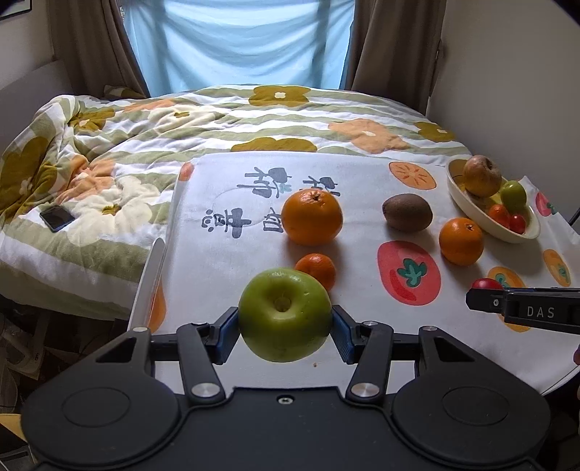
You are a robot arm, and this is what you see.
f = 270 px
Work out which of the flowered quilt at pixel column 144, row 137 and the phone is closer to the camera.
The flowered quilt and the phone differ in depth, and the closer of them is the phone.
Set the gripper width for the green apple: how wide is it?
The green apple is approximately 4.6 centimetres in width.
